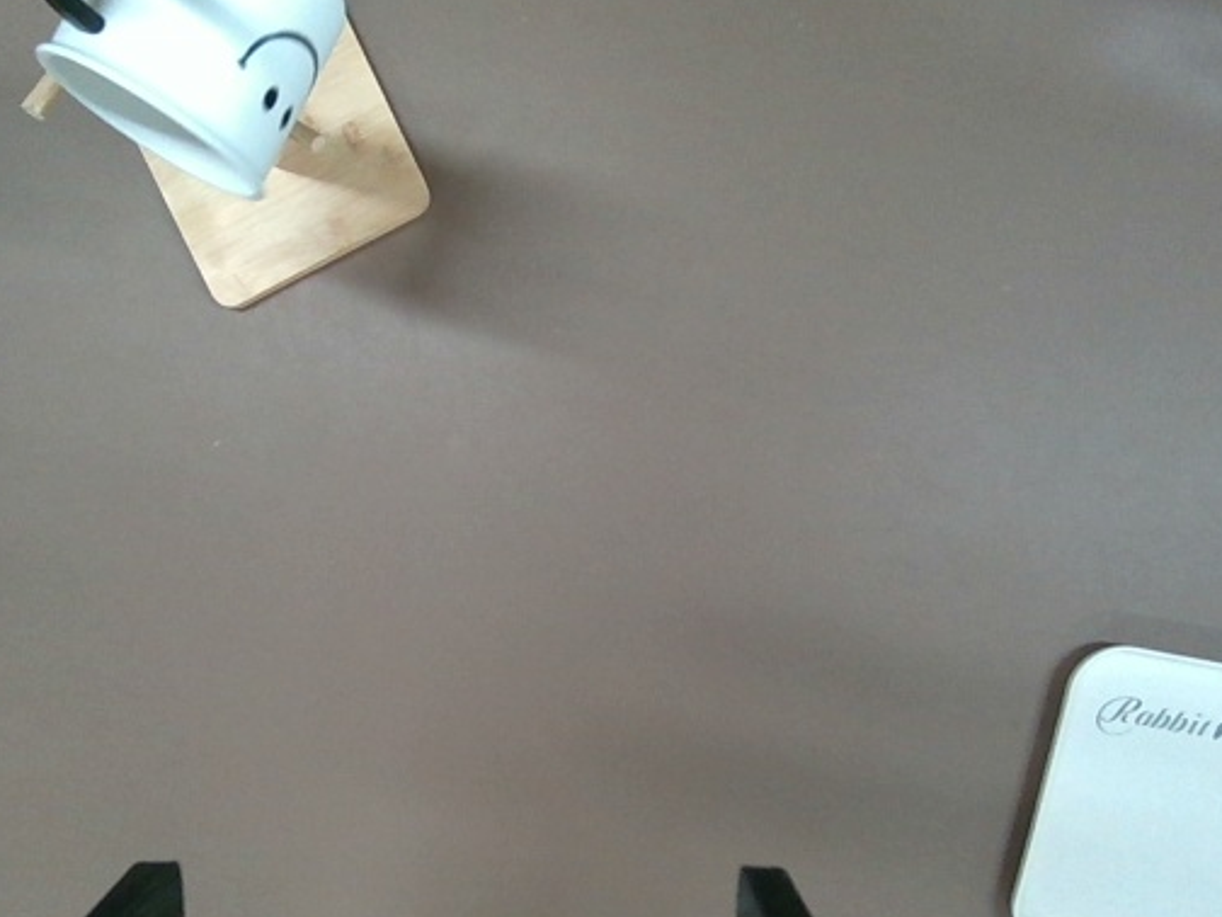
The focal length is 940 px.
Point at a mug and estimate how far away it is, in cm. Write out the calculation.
Location: (202, 71)
Opposite edges: (56, 82), (313, 82)
Span in the image = 313 - 56 = 257 px
True span ≈ 10.0 cm
Depth = focal length × true span / span in the image = 940 × 10.0 / 257 = 36.6 cm
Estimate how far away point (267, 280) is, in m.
0.625
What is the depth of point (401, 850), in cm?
67.0
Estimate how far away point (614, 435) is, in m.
0.631
